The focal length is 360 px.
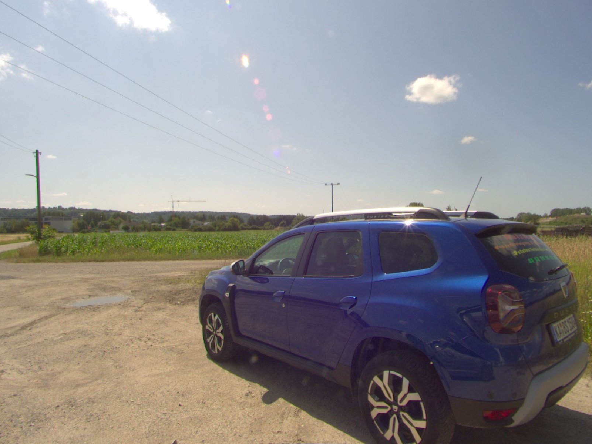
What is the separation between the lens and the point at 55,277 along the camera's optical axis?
11.8 metres

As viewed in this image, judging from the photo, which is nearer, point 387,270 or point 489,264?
point 489,264

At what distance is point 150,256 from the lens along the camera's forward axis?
1737cm

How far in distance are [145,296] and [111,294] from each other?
1236 millimetres

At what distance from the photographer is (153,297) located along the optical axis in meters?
8.30

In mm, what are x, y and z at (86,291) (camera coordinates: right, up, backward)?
(-5262, -1691, -9294)

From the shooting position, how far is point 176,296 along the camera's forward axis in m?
8.50

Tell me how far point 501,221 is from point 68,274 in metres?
13.7

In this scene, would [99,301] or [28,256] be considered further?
[28,256]

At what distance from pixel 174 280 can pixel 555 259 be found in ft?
33.0

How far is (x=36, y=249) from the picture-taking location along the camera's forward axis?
72.0 feet

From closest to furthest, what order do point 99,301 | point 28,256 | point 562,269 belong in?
point 562,269, point 99,301, point 28,256

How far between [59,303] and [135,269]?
600 cm

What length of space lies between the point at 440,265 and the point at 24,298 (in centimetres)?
948

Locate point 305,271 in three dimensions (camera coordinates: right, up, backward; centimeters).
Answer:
(9, -43, -332)

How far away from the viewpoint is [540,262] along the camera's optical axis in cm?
232

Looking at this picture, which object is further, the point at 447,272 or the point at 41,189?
the point at 41,189

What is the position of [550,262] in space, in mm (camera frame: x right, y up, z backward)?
(1754, -268, -2441)

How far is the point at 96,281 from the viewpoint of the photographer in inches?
423

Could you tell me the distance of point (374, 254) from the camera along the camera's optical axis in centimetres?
274

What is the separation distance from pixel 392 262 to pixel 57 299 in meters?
8.46

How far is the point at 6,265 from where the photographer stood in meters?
15.5

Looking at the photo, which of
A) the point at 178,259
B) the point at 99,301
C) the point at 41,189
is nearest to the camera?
the point at 99,301
